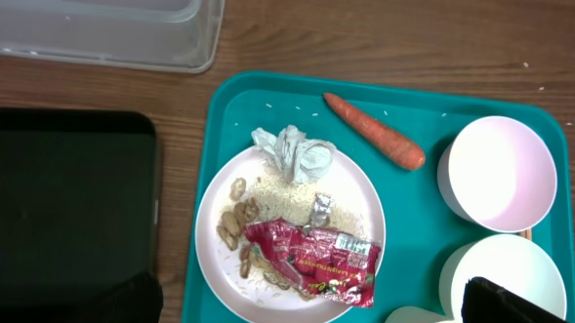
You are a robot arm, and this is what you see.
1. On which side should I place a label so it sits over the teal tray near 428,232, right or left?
Right.
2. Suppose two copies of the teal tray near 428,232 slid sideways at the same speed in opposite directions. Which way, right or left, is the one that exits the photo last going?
Left.
